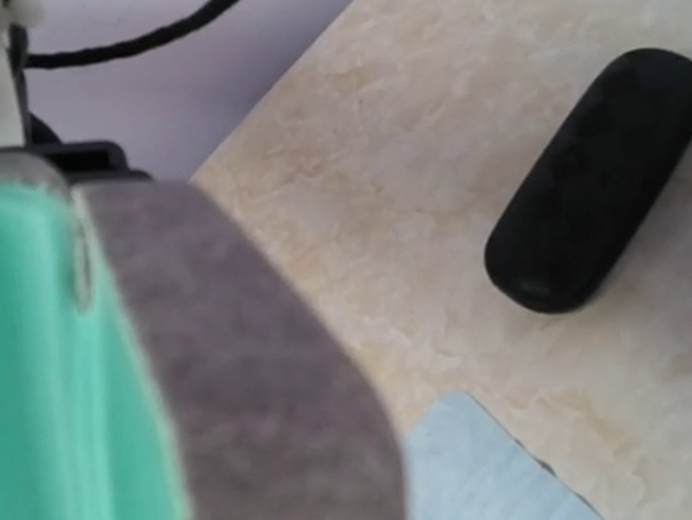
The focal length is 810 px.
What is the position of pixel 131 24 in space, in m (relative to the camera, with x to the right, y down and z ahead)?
(-0.185, -0.206, 0.673)

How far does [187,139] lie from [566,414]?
476 mm

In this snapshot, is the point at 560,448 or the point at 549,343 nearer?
the point at 560,448

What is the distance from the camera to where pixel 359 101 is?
2.035ft

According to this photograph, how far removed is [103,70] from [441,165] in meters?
0.325

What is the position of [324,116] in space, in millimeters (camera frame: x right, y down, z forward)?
(-17, -115, 639)

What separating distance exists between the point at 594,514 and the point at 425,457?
0.100m

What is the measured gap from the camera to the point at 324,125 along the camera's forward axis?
63.2 cm

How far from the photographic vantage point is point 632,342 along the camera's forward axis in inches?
14.90

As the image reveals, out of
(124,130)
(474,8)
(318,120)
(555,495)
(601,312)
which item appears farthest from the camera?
(124,130)

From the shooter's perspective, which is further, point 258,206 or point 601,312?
point 258,206

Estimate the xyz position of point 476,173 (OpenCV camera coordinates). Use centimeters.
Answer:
(8.2, -5.4, 50.3)

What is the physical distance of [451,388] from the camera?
430 mm

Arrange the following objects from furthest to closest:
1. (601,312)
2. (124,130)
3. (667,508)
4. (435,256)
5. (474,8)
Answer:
(124,130) → (474,8) → (435,256) → (601,312) → (667,508)

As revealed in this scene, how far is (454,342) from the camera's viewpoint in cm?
44.5

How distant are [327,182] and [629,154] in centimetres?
24.6

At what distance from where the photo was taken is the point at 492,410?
407 millimetres

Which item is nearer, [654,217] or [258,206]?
[654,217]

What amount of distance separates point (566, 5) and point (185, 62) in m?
0.343

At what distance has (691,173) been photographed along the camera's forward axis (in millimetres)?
405

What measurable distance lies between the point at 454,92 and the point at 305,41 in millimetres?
246

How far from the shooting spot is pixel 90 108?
0.679 metres

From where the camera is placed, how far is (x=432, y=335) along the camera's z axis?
1.502ft
